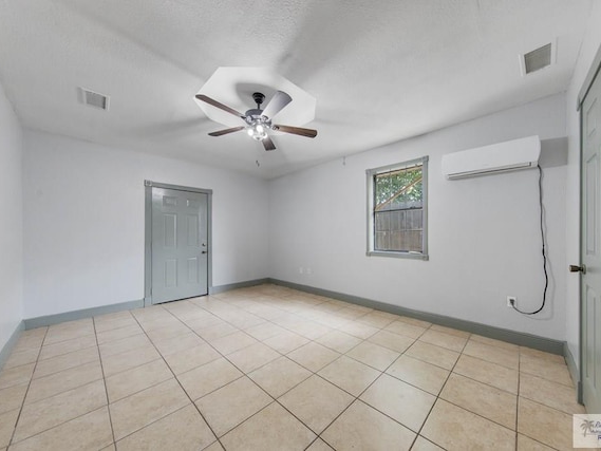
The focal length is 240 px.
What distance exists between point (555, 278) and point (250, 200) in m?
5.10

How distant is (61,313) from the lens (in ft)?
11.5

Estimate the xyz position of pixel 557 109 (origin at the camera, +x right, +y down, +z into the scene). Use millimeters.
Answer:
(2540, -1146, 2230)

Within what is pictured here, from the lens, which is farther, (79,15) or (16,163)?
(16,163)

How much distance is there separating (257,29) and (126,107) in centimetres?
189

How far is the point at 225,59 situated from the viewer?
1.89 metres

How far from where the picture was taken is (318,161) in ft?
14.8

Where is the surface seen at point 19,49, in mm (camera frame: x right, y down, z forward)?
(-2031, -1283, 1880)

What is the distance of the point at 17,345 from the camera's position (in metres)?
2.82

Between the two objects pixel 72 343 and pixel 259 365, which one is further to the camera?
pixel 72 343

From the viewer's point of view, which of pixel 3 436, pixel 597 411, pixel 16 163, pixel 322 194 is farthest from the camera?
pixel 322 194

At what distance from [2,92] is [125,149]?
1.60 meters

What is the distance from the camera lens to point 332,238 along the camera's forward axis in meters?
4.45

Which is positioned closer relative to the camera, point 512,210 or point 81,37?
point 81,37

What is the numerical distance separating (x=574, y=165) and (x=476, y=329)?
1907 millimetres

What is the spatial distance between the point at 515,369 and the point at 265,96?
3.42 meters

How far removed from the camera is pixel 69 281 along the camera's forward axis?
141 inches

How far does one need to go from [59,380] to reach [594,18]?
4638mm

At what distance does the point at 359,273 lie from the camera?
3978mm

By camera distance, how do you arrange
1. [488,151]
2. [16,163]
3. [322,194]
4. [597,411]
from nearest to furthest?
[597,411] → [488,151] → [16,163] → [322,194]

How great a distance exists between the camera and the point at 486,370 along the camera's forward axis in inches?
79.9

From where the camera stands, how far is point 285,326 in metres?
3.16

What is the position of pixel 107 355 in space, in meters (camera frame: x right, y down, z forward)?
(-1.94, 1.32, 2.57)
